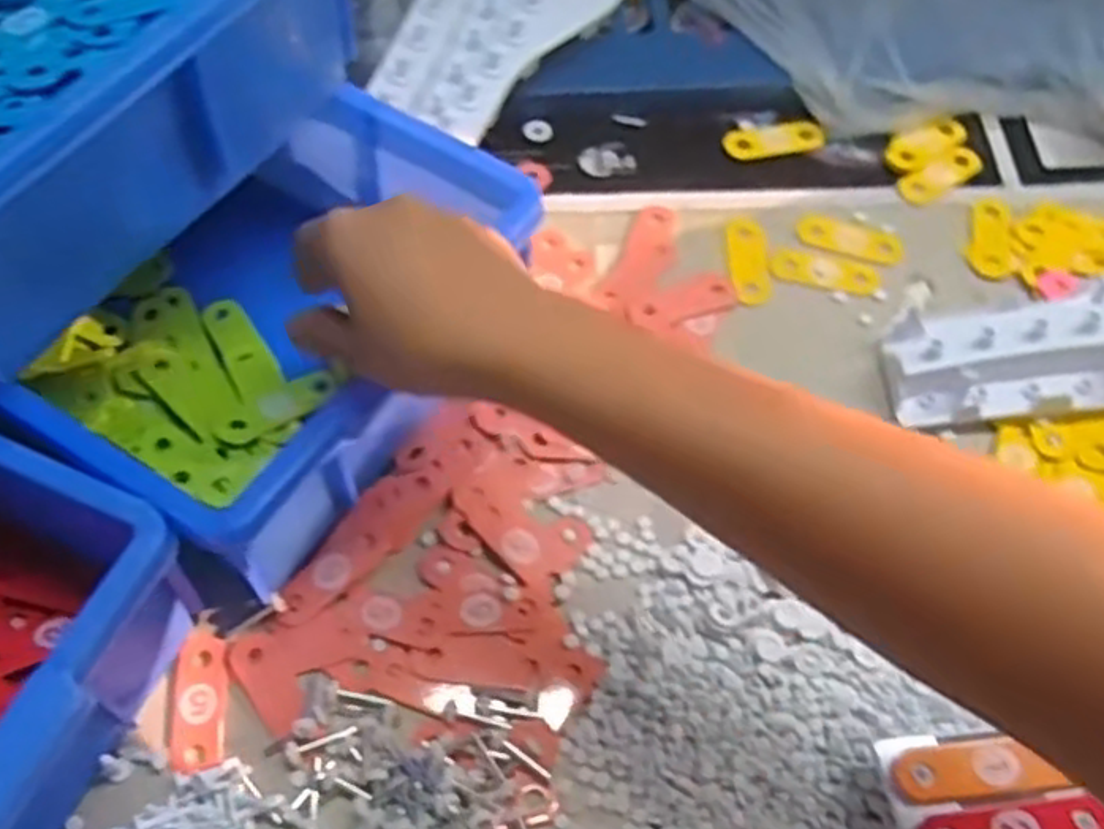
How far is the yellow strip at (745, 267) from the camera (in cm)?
59.2
